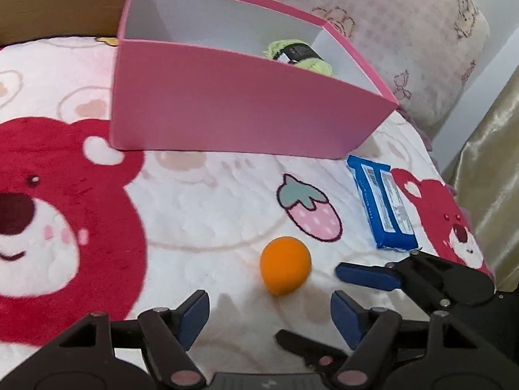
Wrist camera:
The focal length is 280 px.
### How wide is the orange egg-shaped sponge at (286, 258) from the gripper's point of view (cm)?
4.1 centimeters

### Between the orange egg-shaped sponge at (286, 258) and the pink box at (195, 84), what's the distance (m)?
0.148 meters

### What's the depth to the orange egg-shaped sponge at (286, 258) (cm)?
20.7 centimeters

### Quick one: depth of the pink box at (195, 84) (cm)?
19.0 centimeters

